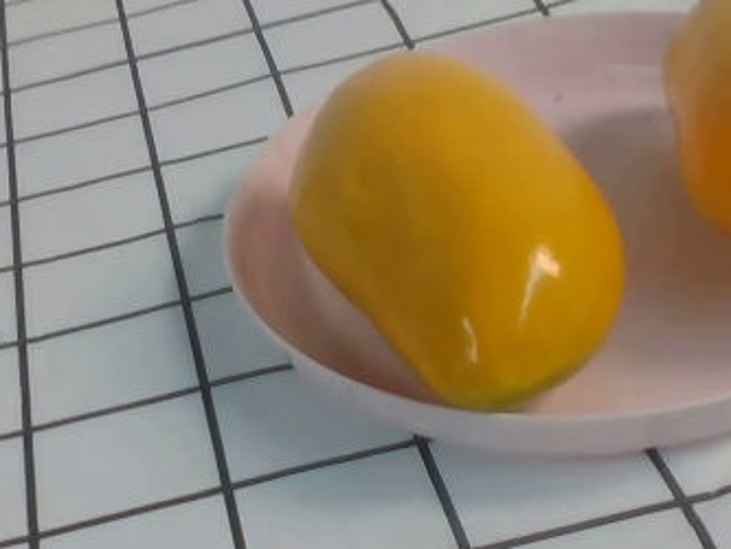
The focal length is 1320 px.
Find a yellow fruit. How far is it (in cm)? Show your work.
Pixel: (446, 211)
Edge pixels: (364, 315), (556, 137)
Span in pixels = sqrt((556 - 364)^2 + (315 - 137)^2) = 262 px
True span: about 6.0 cm
Depth = focal length * true span / span in pixels = 1320 * 6.0 / 262 = 30.2 cm
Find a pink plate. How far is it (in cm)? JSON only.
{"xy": [729, 334], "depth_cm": 31.7}
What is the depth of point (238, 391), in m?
0.341
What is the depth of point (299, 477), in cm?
31.3
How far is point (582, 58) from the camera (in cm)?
40.7
